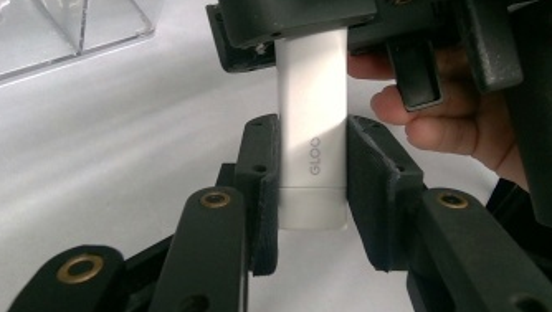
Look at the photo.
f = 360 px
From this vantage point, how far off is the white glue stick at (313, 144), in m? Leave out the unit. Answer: 0.099
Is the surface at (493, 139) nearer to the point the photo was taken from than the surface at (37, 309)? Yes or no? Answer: No.
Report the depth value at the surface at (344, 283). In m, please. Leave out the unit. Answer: 0.178
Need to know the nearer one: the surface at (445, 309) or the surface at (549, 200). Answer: surface at (445, 309)
